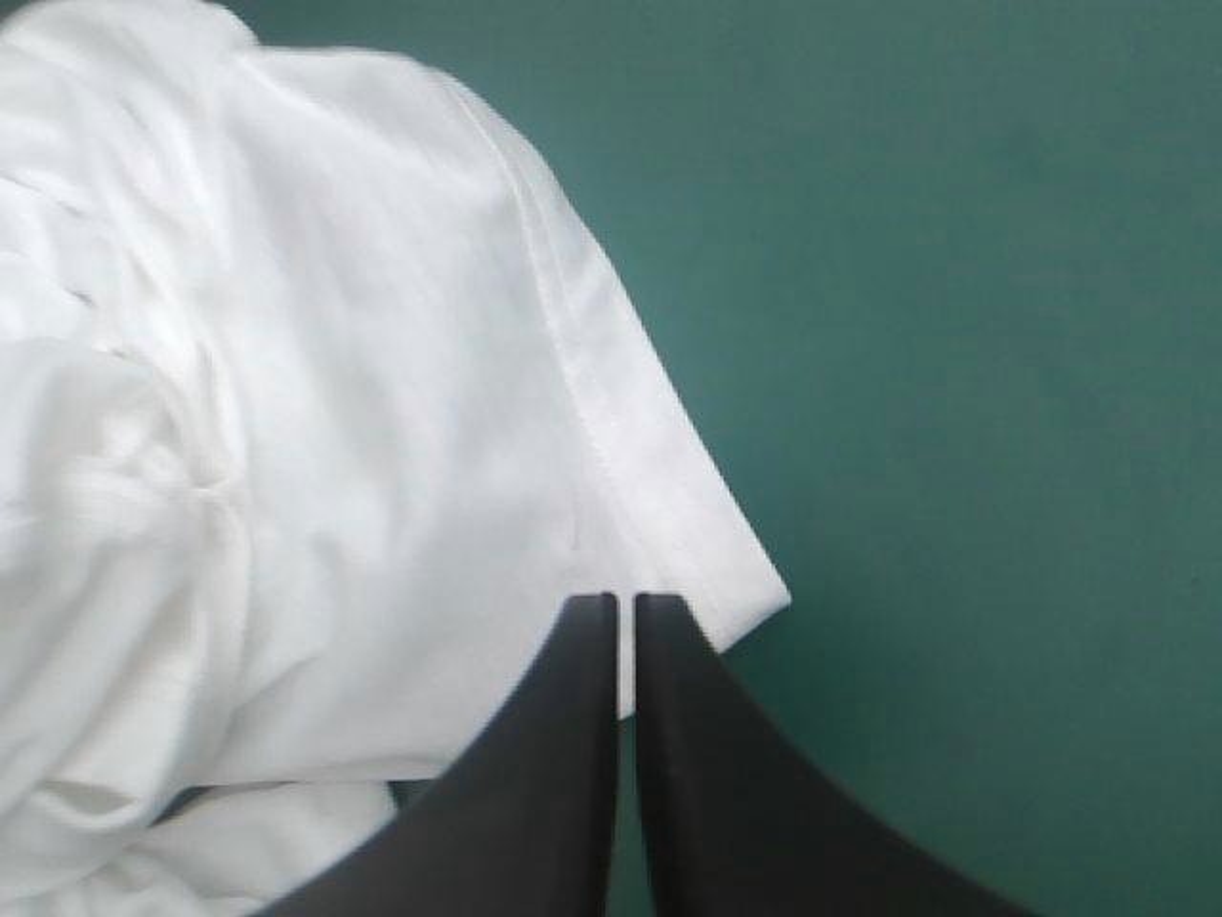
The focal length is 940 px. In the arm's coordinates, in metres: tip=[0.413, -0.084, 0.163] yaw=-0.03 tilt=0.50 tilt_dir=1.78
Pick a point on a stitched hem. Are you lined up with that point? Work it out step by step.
Stitched hem: at (611, 440)
Where the gripper would land: (665, 605)
Offset right in the image ≈ -0.012 m
Offset up in the image ≈ 0.037 m
Image right, in the arm's axes = (cos(yaw), sin(yaw)) = (cos(-0.03), sin(-0.03)) = (1.000, -0.030)
Image up, in the arm's axes = (-sin(yaw), cos(yaw)) = (0.030, 1.000)
Move = offset right × image right + offset up × image up = -0.012 × (1.000, -0.030) + 0.037 × (0.030, 1.000) = (-0.011, 0.037) m
Goal = tip + move = (0.413, -0.084) + (-0.011, 0.037) = (0.402, -0.047) m
Distance to move = √((-0.011)² + 0.037²) = 0.039 m
Lined up (within 0.02 m)? 0.039 ≥ 0.02, so no
